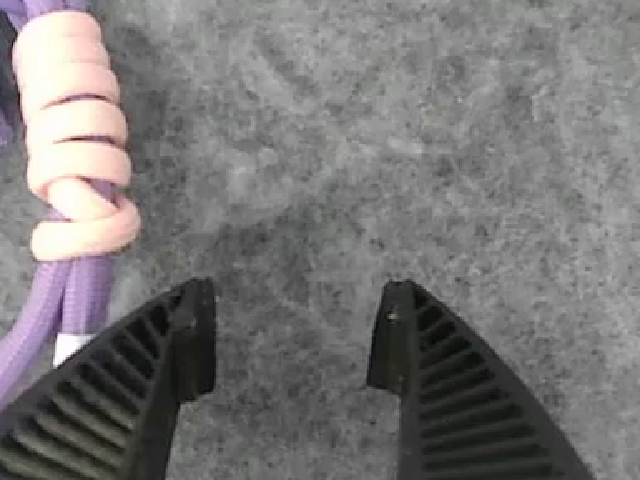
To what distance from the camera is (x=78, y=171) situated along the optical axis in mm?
112

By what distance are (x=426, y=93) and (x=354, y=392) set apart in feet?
0.19

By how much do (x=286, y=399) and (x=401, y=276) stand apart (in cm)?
3.0

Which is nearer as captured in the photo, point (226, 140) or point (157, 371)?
point (157, 371)

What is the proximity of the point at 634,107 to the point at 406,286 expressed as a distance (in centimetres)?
5.9

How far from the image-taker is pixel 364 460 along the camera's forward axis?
0.450 feet

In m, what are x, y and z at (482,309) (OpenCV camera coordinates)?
(0.030, 0.013, 0.140)

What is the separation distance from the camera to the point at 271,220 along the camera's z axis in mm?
137

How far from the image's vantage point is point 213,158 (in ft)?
0.45

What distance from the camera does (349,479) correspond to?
137 millimetres

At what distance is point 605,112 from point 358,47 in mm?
49

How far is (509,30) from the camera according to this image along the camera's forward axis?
14.3 centimetres

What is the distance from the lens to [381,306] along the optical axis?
0.12m

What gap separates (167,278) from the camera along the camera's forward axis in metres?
0.14

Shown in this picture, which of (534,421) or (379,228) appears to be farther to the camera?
(379,228)

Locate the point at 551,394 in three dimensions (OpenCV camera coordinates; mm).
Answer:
(42, 28, 141)

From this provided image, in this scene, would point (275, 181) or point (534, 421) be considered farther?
point (275, 181)

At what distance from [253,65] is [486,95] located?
1.75 inches

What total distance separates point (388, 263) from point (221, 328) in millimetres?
33

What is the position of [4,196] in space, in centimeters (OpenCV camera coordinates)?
(-5.7, -0.8, 13.3)

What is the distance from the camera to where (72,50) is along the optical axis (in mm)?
116
